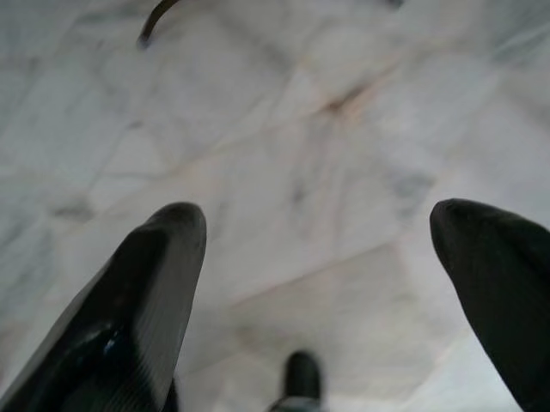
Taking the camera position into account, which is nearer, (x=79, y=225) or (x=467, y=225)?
(x=467, y=225)

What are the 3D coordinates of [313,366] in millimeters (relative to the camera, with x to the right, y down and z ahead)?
(69, 287, 602)

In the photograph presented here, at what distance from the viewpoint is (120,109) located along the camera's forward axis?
85.2cm

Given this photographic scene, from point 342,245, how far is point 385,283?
4.08 inches

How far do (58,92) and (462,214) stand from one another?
3.439ft

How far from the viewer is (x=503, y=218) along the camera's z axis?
0.07 meters

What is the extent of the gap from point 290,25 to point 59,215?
722mm

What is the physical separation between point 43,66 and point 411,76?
943mm

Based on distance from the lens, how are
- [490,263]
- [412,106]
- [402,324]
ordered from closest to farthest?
[490,263], [402,324], [412,106]

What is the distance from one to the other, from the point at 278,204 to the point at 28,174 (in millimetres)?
629

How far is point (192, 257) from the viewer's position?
0.09m

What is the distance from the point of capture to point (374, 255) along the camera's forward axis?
65.2cm

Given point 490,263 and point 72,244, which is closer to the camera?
point 490,263

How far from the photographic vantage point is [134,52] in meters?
0.89

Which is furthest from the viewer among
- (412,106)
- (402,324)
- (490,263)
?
(412,106)

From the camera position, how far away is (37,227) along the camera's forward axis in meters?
0.81

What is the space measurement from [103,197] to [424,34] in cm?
84.9

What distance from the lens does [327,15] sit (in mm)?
844

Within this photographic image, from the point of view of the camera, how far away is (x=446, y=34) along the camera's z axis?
0.81m

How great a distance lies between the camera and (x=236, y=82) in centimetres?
83.0

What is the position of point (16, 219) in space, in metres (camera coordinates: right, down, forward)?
(-0.617, 0.041, 0.827)

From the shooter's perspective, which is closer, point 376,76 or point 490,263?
point 490,263

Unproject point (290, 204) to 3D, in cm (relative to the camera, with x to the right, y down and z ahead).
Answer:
(3.4, 0.5, 72.1)
